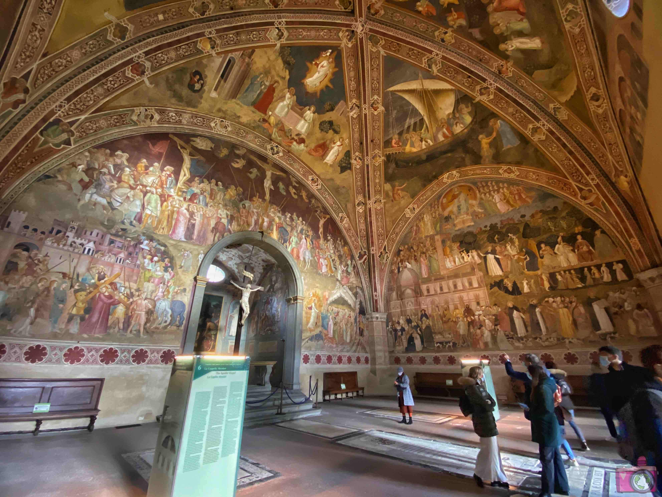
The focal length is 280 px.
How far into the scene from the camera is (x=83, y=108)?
6.71 m

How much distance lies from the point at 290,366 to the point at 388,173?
8685 millimetres

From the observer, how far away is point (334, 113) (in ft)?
34.0

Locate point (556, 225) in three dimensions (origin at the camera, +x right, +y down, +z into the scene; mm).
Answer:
(7778, -787, 9805)

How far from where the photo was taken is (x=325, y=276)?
38.9 feet

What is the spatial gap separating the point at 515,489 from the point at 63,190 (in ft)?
31.8

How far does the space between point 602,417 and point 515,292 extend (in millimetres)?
4044

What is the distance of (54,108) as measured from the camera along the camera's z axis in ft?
20.5

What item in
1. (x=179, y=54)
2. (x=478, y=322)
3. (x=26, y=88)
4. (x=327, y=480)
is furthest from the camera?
(x=478, y=322)

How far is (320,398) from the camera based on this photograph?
10.4m

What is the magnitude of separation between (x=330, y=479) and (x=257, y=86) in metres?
9.92

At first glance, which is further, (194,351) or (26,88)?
(194,351)

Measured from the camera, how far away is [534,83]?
26.7 ft

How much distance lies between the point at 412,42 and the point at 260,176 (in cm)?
656

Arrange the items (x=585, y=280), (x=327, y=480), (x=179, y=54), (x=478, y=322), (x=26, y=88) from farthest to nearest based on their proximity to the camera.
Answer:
1. (x=478, y=322)
2. (x=585, y=280)
3. (x=179, y=54)
4. (x=26, y=88)
5. (x=327, y=480)

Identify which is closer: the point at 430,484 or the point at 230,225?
the point at 430,484

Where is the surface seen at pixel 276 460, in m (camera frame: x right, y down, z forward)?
(-0.79, 3.07, 4.11)

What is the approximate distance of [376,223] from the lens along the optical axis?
13.2m

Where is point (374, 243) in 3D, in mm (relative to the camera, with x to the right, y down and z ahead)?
(2056, -216, 13344)

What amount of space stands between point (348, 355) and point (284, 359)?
115 inches

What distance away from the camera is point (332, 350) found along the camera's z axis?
1119cm

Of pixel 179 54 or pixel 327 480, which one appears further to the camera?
pixel 179 54

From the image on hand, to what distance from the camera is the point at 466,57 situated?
844 cm
